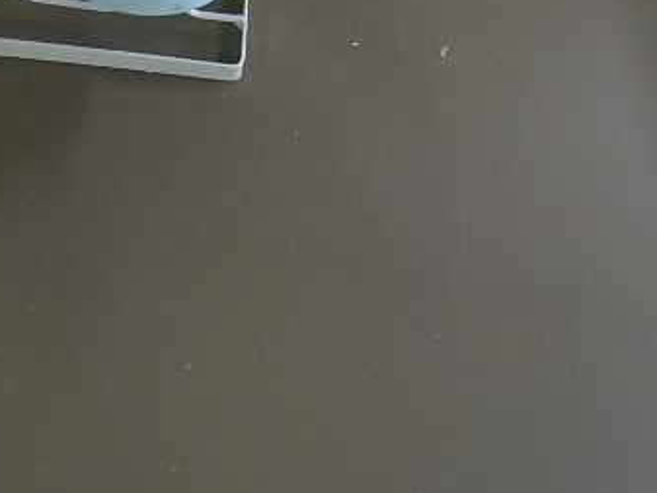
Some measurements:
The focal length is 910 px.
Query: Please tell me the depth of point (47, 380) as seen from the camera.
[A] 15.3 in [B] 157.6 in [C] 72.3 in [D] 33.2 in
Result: [A] 15.3 in
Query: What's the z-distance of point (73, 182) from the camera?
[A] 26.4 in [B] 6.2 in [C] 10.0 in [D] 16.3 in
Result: [D] 16.3 in
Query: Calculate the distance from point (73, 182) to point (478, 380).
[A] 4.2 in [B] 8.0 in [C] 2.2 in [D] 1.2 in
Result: [B] 8.0 in
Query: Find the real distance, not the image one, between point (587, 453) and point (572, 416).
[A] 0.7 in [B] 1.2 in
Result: [A] 0.7 in
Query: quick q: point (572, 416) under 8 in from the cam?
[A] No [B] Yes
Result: [A] No
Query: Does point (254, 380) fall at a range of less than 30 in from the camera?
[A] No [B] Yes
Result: [B] Yes
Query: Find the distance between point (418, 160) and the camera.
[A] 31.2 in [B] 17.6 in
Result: [B] 17.6 in
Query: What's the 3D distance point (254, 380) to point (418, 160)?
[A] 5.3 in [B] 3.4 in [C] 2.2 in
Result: [A] 5.3 in
